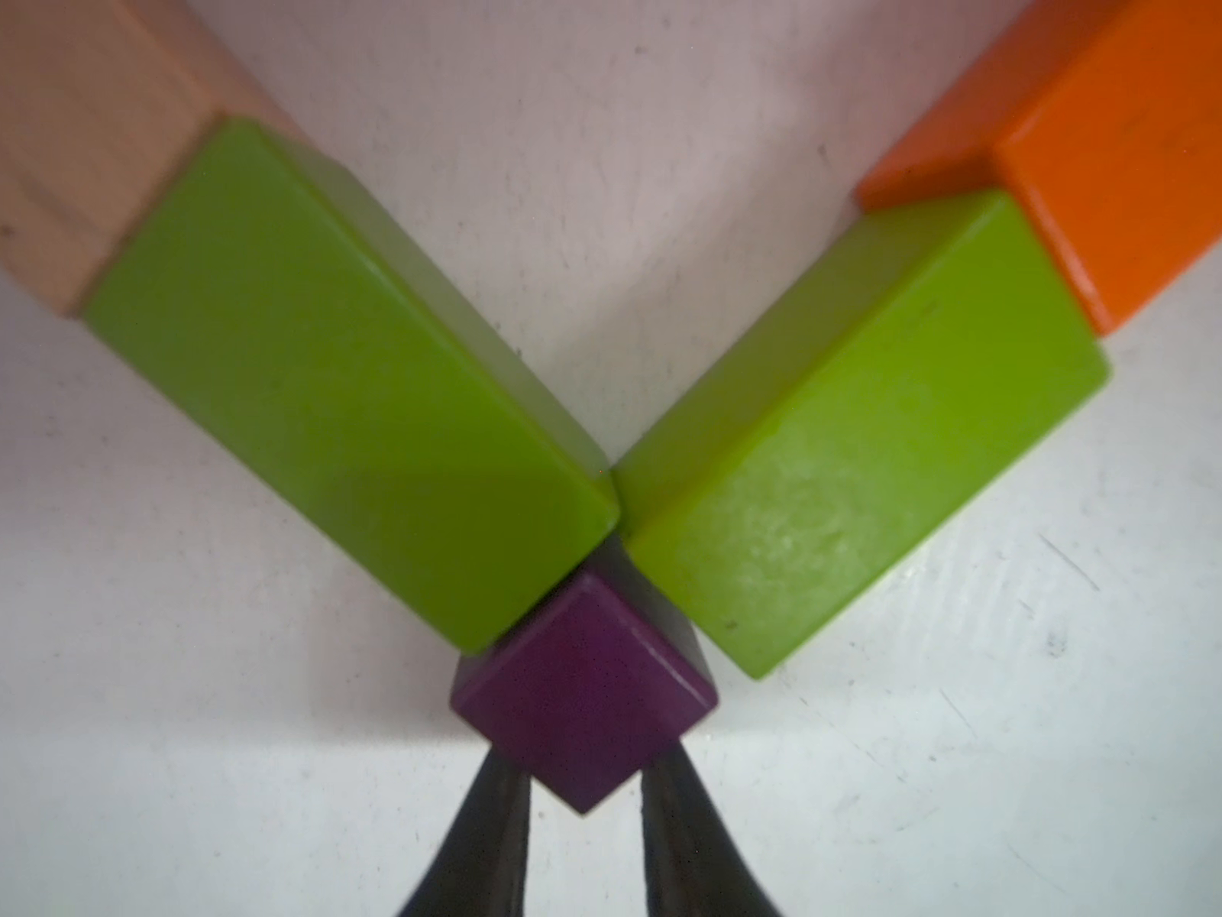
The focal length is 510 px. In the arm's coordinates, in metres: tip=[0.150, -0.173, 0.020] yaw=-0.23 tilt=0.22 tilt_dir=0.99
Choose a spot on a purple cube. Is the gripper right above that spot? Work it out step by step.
Purple cube: at (583, 689)
Spot straight below the gripper: (579, 741)
Gap right in the image ~ -0.001 m
Gap up in the image ~ 0.021 m
Image right, in the arm's axes = (cos(yaw), sin(yaw)) = (cos(-0.23), sin(-0.23)) = (0.974, -0.228)
Image up, in the arm's axes = (-sin(yaw), cos(yaw)) = (0.228, 0.974)
Move = gap right * image right + gap up * image up = -0.001 * (0.974, -0.228) + 0.021 * (0.228, 0.974) = (0.004, 0.021) m
Goal = tip + move = (0.150, -0.173) + (0.004, 0.021) = (0.154, -0.152) m
Length of the move = sqrt(0.004**2 + 0.021**2) = 0.021 m
Lined up (within 0.02 m)? 0.021 >= 0.02, so no
